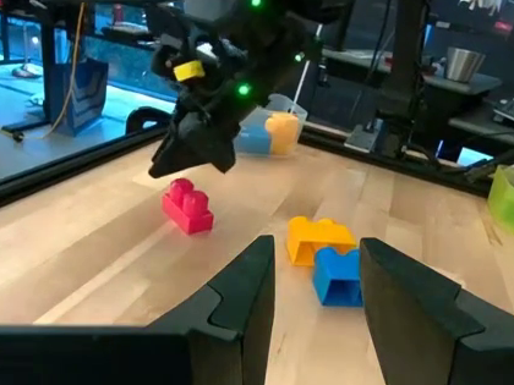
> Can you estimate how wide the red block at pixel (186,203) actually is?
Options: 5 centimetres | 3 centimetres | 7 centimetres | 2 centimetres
5 centimetres
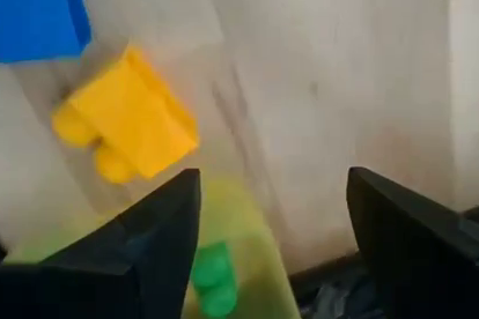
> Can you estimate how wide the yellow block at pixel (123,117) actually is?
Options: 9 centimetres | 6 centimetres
6 centimetres
